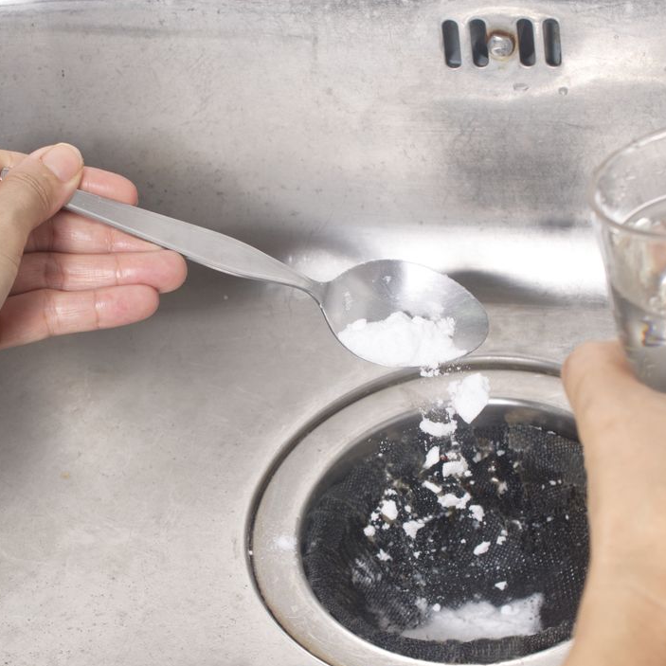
Q1. depth of the metal spoon at (333, 294)
(in cm) Round it.
A1. ~67 centimetres

Q2. If I drew a straight line from the spoon handle at (190, 242) to the black mesh drain strainer at (454, 538), how long would it be (cm)? Round it.
A2. ~14 centimetres

Q3. I need to know: is the spot at (80, 431) nearer the camera than the spot at (621, 403) is?
A3. No

Q4. Would you say the black mesh drain strainer at (454, 538) sits under 200 centimetres away from the camera?
A4. Yes

Q5. I'd like the distance from the camera to the spoon handle at (190, 242). (in cm) Round it.
A5. ~63 centimetres

Q6. Please tell me the depth of the spot at (261, 163) as seen from the camera. (in cm) Round it.
A6. ~71 centimetres

Q7. camera to the spot at (212, 559) distance pls
(in cm) Round it.
A7. ~63 centimetres

